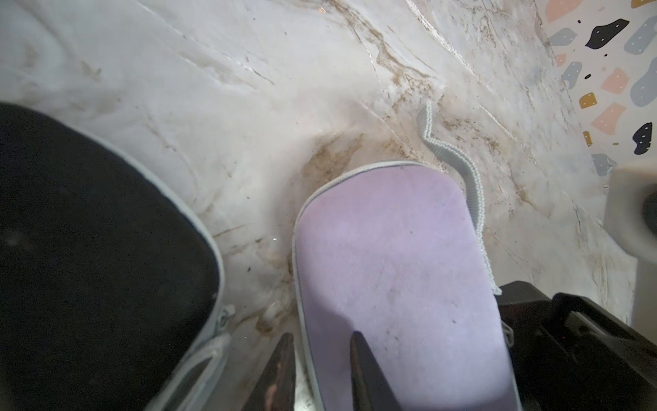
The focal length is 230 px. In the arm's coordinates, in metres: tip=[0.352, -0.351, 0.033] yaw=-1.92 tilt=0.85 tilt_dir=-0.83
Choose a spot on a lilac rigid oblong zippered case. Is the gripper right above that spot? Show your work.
Lilac rigid oblong zippered case: pixel (391, 266)
Spot straight below the gripper: (324, 344)
Offset right in the image ≈ 0.023 m
Offset up in the image ≈ 0.028 m
Image right, in the arm's axes = (cos(yaw), sin(yaw)) = (cos(-1.92), sin(-1.92)) = (-0.342, -0.940)
Image up, in the arm's axes = (-sin(yaw), cos(yaw)) = (0.940, -0.342)
Move = offset right × image right + offset up × image up = 0.023 × (-0.342, -0.940) + 0.028 × (0.940, -0.342) = (0.018, -0.031) m
Target = tip + move = (0.352, -0.351) + (0.018, -0.031) = (0.370, -0.382) m
Length of the move = √(0.018² + (-0.031)²) = 0.036 m
Lined up (within 0.02 m)? 0.036 ≥ 0.02, so no
